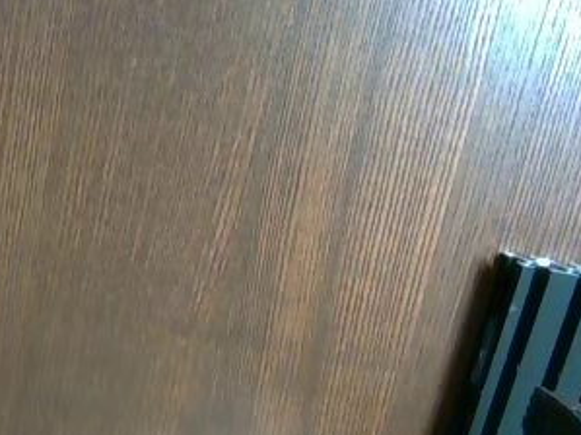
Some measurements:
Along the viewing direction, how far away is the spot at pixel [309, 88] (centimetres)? 29.6 centimeters.
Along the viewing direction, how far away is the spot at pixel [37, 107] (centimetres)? 28.0 centimeters.
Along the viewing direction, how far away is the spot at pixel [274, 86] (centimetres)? 29.3 centimeters.
